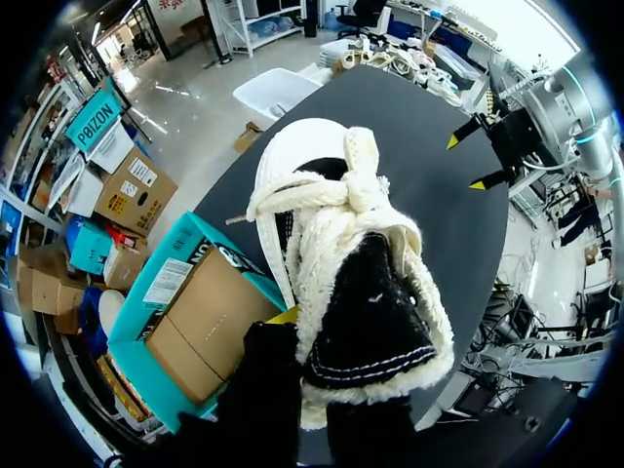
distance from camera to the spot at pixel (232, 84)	173 cm
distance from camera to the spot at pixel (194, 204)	128 cm
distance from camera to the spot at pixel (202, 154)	141 cm
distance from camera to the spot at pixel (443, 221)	40 cm
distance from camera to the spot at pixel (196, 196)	130 cm
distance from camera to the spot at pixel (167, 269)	29 cm
